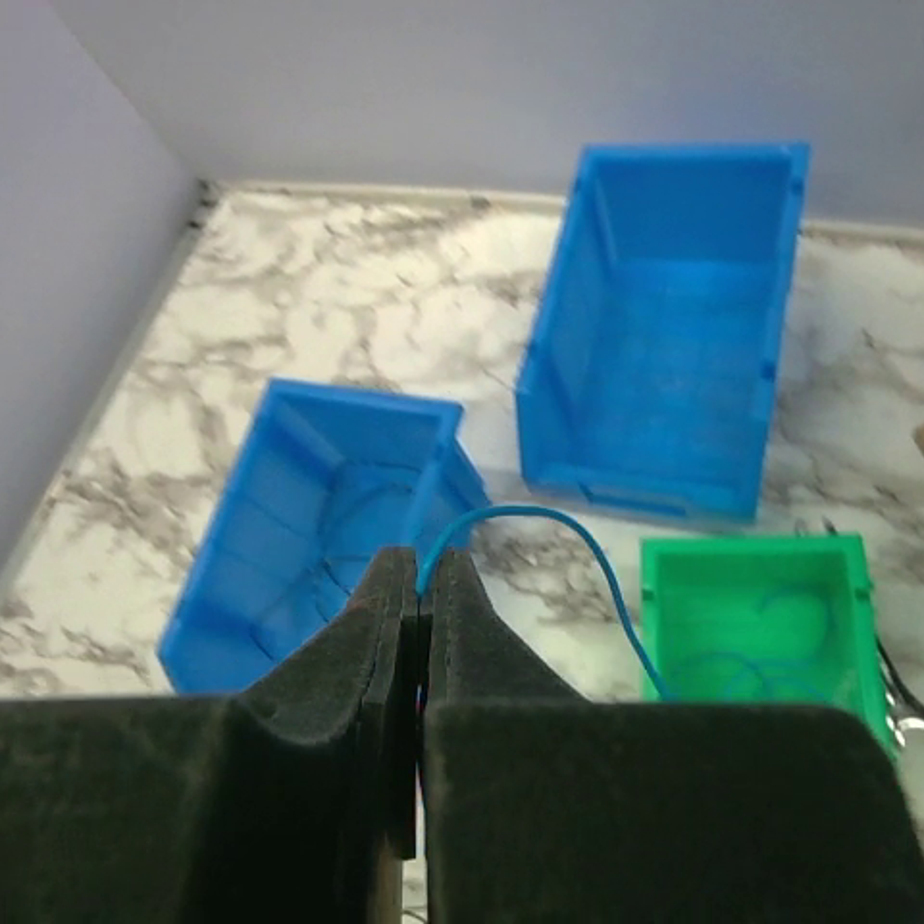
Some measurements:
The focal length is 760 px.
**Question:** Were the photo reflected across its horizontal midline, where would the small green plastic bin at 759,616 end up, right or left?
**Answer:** right

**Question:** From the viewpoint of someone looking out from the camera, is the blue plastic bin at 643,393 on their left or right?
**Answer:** right

